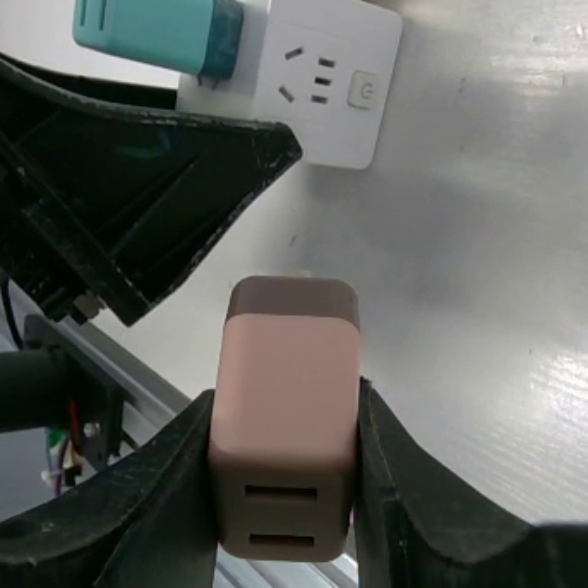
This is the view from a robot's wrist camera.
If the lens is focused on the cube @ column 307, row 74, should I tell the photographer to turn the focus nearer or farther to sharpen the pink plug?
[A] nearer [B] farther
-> A
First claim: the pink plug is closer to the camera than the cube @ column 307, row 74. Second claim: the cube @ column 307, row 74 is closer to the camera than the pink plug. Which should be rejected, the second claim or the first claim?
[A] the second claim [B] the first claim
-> A
